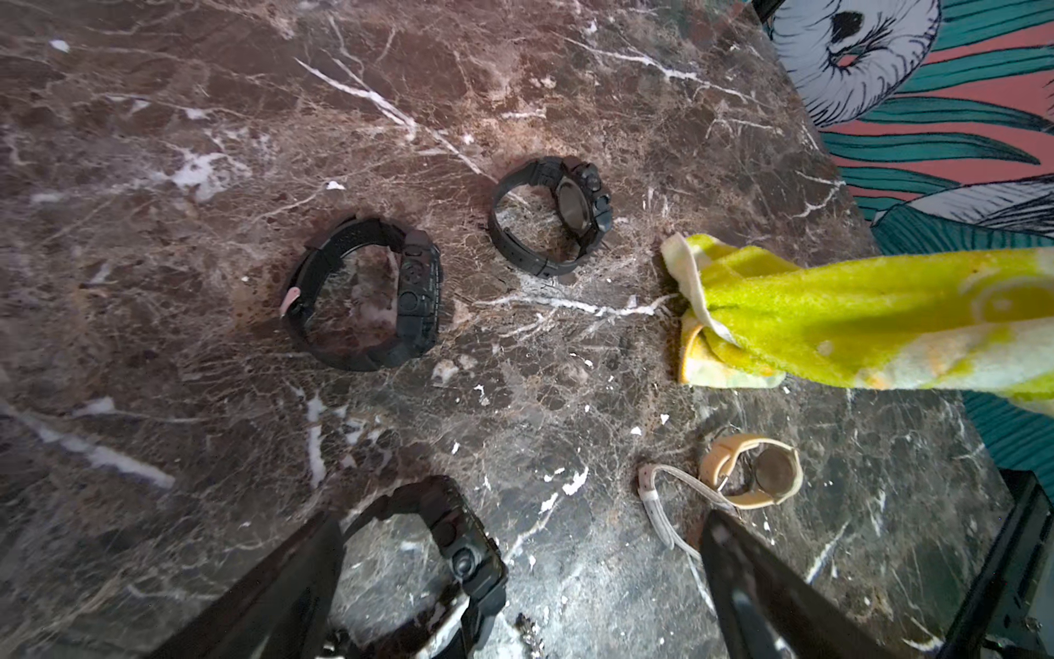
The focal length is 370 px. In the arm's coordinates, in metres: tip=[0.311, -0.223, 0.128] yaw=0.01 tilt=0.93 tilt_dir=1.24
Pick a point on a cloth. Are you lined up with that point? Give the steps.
Cloth: pixel (935, 321)
Going straight down, the gripper lands at: (454, 511)
Gap right in the picture ≈ 0.266 m
Gap up in the picture ≈ 0.091 m
Picture right, in the arm's axes = (cos(yaw), sin(yaw)) = (cos(0.01), sin(0.01)) = (1.000, 0.010)
Picture up, in the arm's axes = (-sin(yaw), cos(yaw)) = (-0.010, 1.000)
Move = gap right × picture right + gap up × picture up = 0.266 × (1.000, 0.010) + 0.091 × (-0.010, 1.000) = (0.265, 0.094) m
Target = tip + move = (0.311, -0.223) + (0.265, 0.094) = (0.576, -0.129) m
Length of the move = √(0.265² + 0.094²) = 0.281 m
Lined up (within 0.02 m)? 0.281 ≥ 0.02, so no
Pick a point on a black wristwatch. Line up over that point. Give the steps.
Black wristwatch: pixel (357, 232)
Going straight down, the gripper lands at: (454, 511)
Gap right in the picture ≈ -0.054 m
Gap up in the picture ≈ 0.124 m
Picture right, in the arm's axes = (cos(yaw), sin(yaw)) = (cos(0.01), sin(0.01)) = (1.000, 0.010)
Picture up, in the arm's axes = (-sin(yaw), cos(yaw)) = (-0.010, 1.000)
Move = gap right × picture right + gap up × picture up = -0.054 × (1.000, 0.010) + 0.124 × (-0.010, 1.000) = (-0.055, 0.123) m
Target = tip + move = (0.311, -0.223) + (-0.055, 0.123) = (0.256, -0.100) m
Length of the move = √((-0.055)² + 0.123²) = 0.135 m
Lined up already (within 0.02 m)? 0.135 ≥ 0.02, so no
